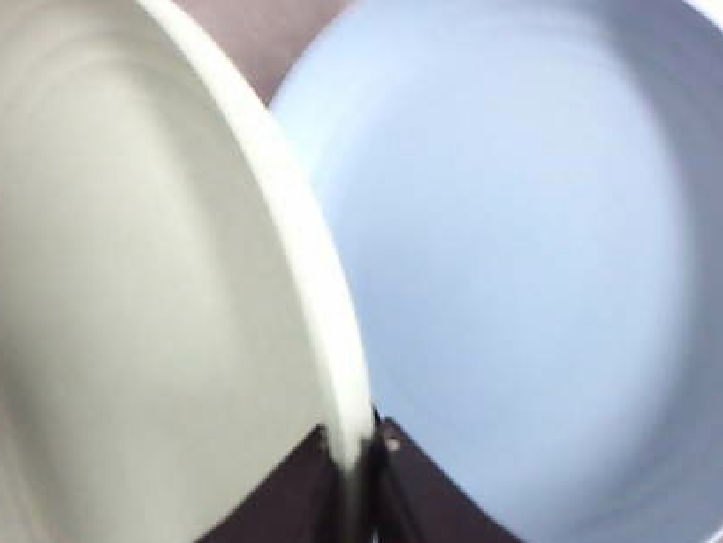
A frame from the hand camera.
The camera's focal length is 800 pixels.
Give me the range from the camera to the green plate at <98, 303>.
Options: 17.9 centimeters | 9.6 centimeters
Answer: 17.9 centimeters
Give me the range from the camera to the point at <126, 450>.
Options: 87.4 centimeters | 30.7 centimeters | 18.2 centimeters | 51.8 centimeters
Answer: 18.2 centimeters
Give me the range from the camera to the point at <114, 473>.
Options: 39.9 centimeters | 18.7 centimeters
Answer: 18.7 centimeters
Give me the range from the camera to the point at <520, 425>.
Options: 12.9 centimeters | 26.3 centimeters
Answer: 26.3 centimeters
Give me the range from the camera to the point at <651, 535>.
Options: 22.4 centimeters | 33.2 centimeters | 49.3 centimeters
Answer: 22.4 centimeters
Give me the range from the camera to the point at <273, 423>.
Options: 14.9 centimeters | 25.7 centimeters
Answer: 14.9 centimeters
